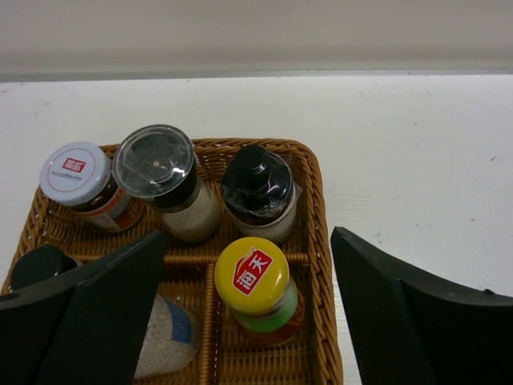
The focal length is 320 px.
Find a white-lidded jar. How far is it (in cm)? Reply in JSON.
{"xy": [73, 172], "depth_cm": 28.1}
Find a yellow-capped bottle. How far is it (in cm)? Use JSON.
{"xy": [252, 277], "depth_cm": 13.8}
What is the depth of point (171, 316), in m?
0.230
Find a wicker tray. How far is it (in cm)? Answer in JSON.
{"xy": [317, 233], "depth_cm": 28.5}
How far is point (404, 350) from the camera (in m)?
0.076
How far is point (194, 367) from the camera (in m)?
0.290
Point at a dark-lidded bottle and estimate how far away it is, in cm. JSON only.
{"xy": [40, 265], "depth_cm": 23.4}
